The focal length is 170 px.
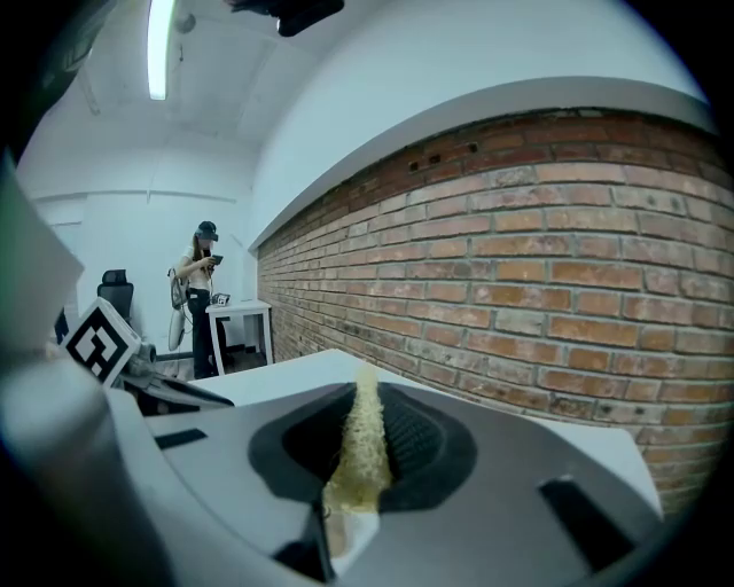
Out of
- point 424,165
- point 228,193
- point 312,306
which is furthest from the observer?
point 228,193

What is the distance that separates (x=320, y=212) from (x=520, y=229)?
0.890 metres

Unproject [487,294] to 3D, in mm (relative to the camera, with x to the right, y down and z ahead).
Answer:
(283, -6, 363)

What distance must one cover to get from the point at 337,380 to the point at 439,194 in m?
0.569

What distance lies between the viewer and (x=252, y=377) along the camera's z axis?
358 mm

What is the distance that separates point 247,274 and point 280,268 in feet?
3.726

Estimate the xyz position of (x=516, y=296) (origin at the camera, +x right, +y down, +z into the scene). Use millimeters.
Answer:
(330, 0, 318)

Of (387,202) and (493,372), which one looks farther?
(387,202)

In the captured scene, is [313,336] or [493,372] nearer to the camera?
[493,372]

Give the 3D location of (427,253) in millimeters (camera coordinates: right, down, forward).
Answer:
(168, -121, 472)

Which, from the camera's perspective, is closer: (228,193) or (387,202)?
(387,202)

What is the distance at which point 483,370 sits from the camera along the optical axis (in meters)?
0.366

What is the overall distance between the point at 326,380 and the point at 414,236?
466mm

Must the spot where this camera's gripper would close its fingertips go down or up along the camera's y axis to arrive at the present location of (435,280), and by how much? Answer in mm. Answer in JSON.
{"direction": "up", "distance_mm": 98}

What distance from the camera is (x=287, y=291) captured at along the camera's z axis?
1.232 metres

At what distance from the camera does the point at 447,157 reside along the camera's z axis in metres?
0.401

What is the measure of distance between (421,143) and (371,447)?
2.355ft

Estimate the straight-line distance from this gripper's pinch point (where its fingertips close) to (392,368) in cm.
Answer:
50.7

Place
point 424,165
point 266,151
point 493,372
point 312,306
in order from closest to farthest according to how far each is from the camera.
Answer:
1. point 493,372
2. point 424,165
3. point 312,306
4. point 266,151

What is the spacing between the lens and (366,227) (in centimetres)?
64.0

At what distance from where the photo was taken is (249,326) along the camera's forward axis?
205.4 centimetres

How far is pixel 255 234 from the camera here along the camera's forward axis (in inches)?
60.72

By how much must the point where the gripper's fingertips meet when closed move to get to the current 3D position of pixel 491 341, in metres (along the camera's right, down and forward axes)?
(0.300, 0.053, 0.250)

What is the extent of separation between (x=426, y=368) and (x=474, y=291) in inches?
10.16

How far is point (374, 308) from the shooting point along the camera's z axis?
61.9 centimetres

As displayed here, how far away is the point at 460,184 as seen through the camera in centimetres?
38.9

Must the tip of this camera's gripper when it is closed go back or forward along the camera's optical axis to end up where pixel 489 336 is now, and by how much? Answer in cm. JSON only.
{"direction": "forward", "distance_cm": 25.4}
